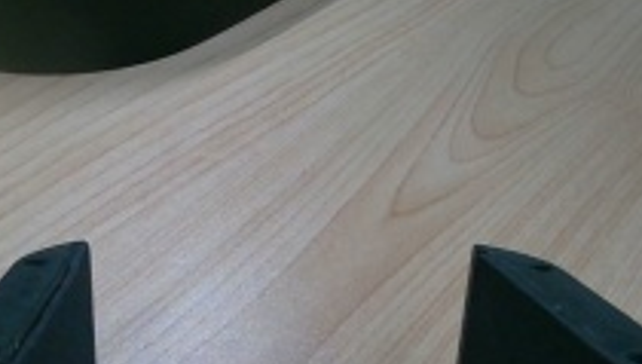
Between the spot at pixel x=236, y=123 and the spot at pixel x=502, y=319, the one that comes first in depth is the spot at pixel x=502, y=319.
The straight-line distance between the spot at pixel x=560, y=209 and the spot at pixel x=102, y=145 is 13 centimetres.
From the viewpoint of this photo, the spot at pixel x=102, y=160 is 18 centimetres away.
